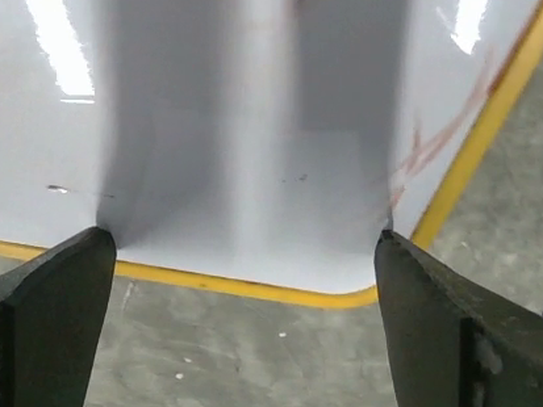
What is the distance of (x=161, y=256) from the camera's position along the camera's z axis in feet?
0.533

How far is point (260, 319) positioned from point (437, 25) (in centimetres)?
10.7

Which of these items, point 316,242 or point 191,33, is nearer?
point 191,33

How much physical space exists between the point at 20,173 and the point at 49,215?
0.015 metres

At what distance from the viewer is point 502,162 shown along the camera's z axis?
13.9 cm

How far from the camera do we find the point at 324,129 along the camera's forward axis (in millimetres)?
133

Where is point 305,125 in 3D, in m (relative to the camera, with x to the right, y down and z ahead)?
(0.008, -0.018, 0.132)

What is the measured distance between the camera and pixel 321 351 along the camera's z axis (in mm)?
194

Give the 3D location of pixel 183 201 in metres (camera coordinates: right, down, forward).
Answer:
(-0.023, -0.001, 0.148)

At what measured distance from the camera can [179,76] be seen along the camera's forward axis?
12.3 centimetres

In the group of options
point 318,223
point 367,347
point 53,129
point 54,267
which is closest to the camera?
point 54,267

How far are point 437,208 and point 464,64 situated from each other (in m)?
0.042

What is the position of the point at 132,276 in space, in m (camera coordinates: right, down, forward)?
(-0.041, 0.021, 0.169)

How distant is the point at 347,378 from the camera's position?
0.206 metres

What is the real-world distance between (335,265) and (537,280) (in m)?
0.060

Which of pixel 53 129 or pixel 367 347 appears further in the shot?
pixel 367 347

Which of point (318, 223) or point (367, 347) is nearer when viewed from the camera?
point (318, 223)

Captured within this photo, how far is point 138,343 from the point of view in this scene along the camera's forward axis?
0.193 m

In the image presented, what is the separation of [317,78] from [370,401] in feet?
0.458

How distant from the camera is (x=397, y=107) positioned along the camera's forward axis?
0.129m

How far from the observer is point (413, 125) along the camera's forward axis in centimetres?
13.2

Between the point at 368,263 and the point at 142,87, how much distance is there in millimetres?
81

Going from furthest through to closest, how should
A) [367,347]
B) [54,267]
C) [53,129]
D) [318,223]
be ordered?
[367,347] → [318,223] → [53,129] → [54,267]
